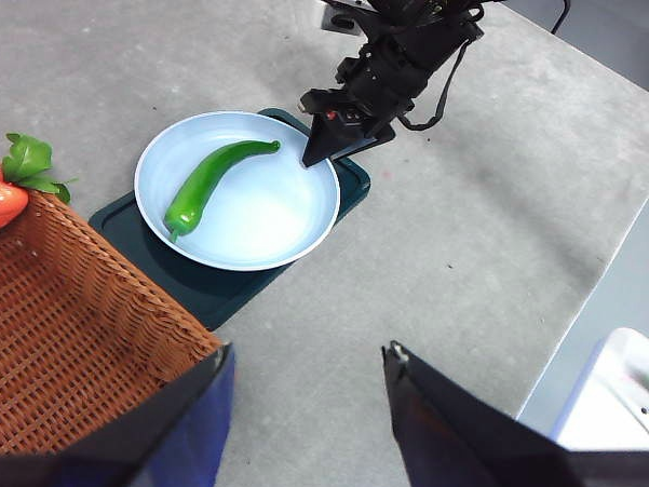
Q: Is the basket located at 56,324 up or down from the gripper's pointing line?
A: down
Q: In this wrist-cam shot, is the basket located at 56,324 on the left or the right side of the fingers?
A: left
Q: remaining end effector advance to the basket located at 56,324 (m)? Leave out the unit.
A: 0.24
